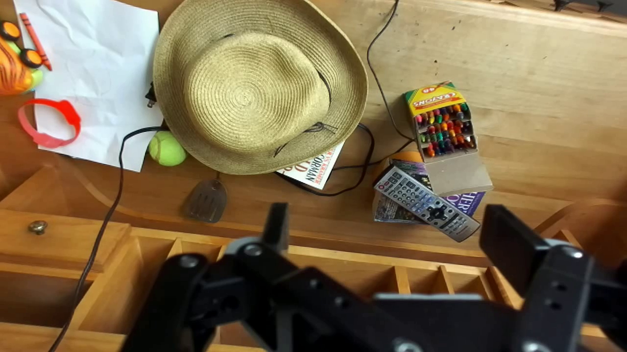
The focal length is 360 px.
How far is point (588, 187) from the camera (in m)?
0.67
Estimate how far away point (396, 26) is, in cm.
51.9
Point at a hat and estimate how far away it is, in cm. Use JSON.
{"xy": [260, 77], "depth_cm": 47.7}
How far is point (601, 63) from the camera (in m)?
0.54
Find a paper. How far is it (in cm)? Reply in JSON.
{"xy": [96, 33], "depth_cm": 53.1}
